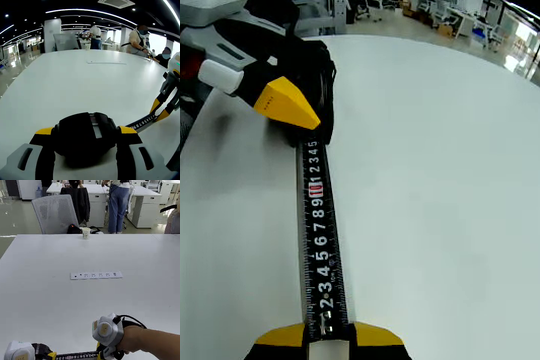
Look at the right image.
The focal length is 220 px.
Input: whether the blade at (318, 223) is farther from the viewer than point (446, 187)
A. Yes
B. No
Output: B. No
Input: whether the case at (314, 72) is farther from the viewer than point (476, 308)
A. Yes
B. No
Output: A. Yes
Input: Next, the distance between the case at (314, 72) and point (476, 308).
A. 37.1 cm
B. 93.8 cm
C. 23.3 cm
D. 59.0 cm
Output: C. 23.3 cm
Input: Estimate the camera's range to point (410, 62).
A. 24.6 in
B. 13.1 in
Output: B. 13.1 in
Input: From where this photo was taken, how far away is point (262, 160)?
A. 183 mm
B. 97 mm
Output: A. 183 mm
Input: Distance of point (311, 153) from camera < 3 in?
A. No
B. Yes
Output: A. No
